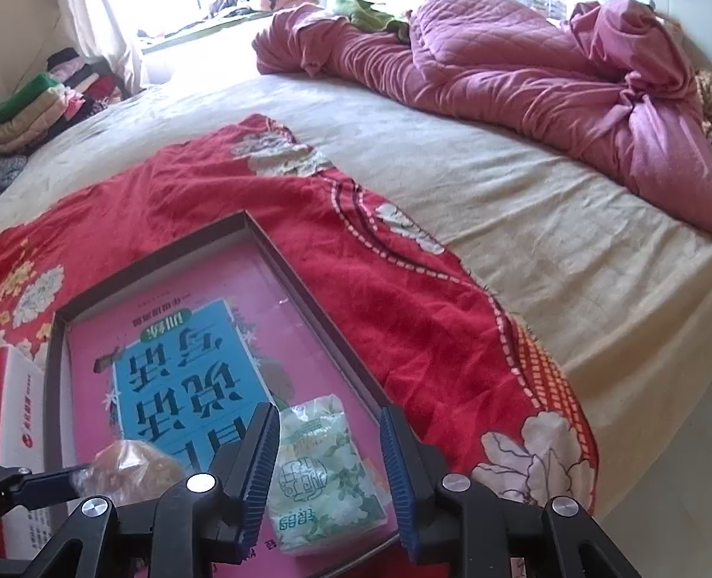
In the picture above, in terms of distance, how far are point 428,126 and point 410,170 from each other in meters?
0.168

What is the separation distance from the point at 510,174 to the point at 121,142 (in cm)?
91.6

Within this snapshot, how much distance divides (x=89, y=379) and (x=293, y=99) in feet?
2.253

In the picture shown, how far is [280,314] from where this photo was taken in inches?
10.77

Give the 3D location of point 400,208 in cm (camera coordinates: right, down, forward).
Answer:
(4.4, -8.1, 35.9)

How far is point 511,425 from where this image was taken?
190mm

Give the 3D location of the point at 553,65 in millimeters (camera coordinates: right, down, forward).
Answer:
(364, -413, 502)

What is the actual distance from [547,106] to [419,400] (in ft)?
1.510

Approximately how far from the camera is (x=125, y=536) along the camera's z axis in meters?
0.054

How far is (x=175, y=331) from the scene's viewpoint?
273 mm

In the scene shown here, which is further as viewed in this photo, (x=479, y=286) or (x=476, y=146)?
(x=476, y=146)

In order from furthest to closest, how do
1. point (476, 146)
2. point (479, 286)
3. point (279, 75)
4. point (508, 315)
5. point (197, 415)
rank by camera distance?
point (279, 75)
point (476, 146)
point (479, 286)
point (508, 315)
point (197, 415)

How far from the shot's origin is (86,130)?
106.0 centimetres

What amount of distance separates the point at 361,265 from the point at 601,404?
0.215 meters

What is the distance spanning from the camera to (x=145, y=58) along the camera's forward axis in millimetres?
1965

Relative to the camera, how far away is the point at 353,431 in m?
0.203

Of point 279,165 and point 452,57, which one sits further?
point 452,57

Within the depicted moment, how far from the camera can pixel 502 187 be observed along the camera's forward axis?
37.9 centimetres

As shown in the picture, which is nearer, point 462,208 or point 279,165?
point 462,208

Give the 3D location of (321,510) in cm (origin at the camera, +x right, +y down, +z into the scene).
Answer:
(-1.5, 10.3, 14.8)

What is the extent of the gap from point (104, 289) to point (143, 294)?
0.141 ft

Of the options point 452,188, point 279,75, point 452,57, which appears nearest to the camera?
point 452,188

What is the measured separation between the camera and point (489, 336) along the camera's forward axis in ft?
0.748
